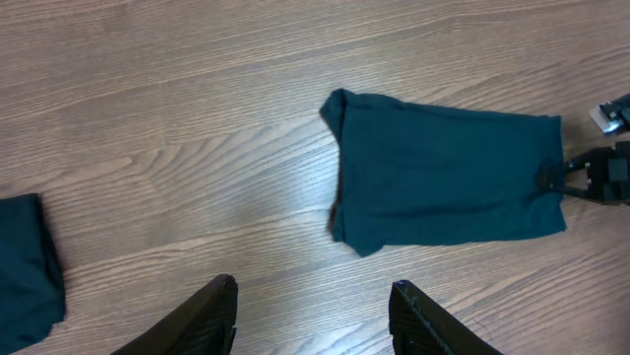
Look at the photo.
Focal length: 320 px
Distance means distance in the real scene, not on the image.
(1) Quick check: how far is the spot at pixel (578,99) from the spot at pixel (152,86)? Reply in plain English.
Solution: In the real scene, the spot at pixel (578,99) and the spot at pixel (152,86) are separated by 61.9 centimeters, point to point.
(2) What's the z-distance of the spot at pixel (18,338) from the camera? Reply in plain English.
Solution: The camera sees the spot at pixel (18,338) at a depth of 37.0 centimeters.
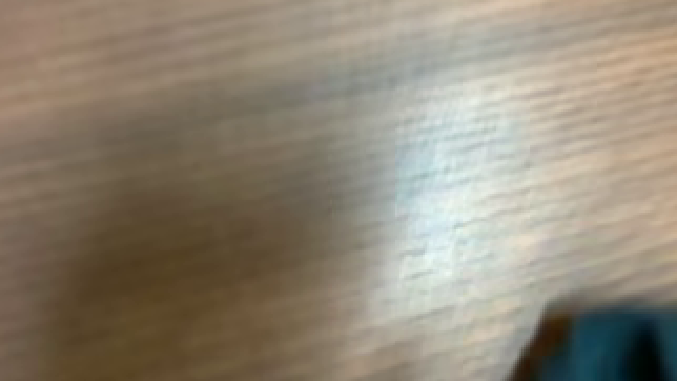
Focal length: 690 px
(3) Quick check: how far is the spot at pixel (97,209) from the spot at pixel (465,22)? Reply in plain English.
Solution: In the real scene, the spot at pixel (97,209) and the spot at pixel (465,22) are separated by 8.8 centimeters, point to point.
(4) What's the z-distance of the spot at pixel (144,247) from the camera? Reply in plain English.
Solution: The camera sees the spot at pixel (144,247) at a depth of 15.1 centimeters.
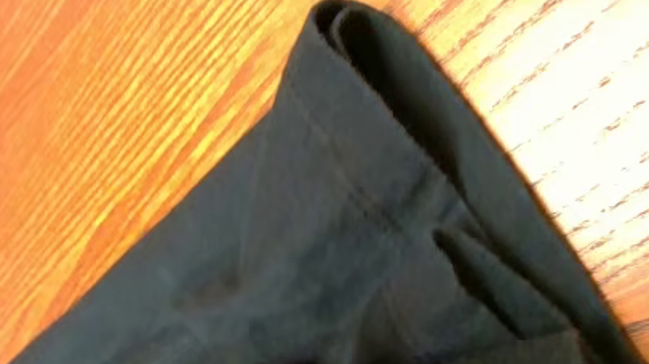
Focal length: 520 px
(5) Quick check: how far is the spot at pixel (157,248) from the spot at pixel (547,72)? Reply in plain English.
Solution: In the real scene, the spot at pixel (157,248) and the spot at pixel (547,72) are separated by 14.8 centimeters, point to point.
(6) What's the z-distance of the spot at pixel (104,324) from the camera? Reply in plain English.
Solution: The camera sees the spot at pixel (104,324) at a depth of 21.9 centimeters.
